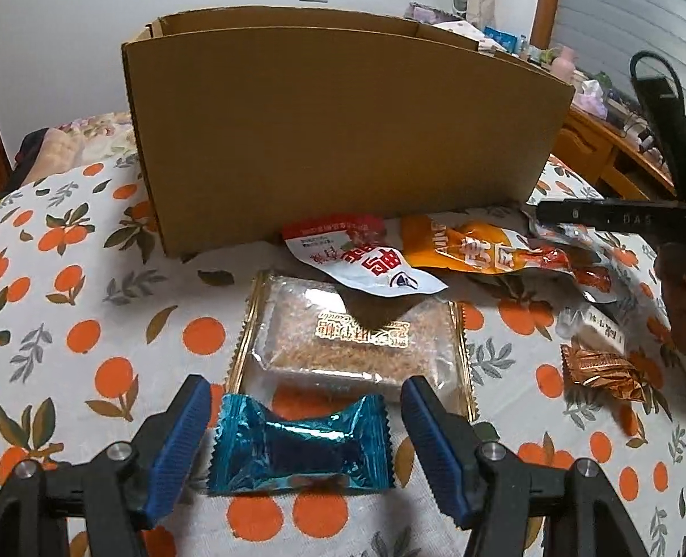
**Verify: the orange pouch at (475,249) has smaller depth from the camera than the teal foil candy at (302,453). Reply YES or NO.**
NO.

**Now find how far the orange pouch at (475,249) is from the open cardboard box at (339,130).**
0.105 m.

**Distance, the copper-wrapped candy at (600,368) to the white-and-red pouch at (361,260)?**
0.155 m.

**What's the 3D distance the spot at (117,32) to the teal foil candy at (302,453)?**
2.035 m.

**Where along the depth axis is the copper-wrapped candy at (600,368), counting from the camera?**
0.158 m.

**Who is nearer to the camera, the spot at (394,455) or the white-and-red pouch at (361,260)?**
The spot at (394,455).

**Distance from camera: which is greater, the spot at (567,78) or the open cardboard box at (339,130)?**
The spot at (567,78).

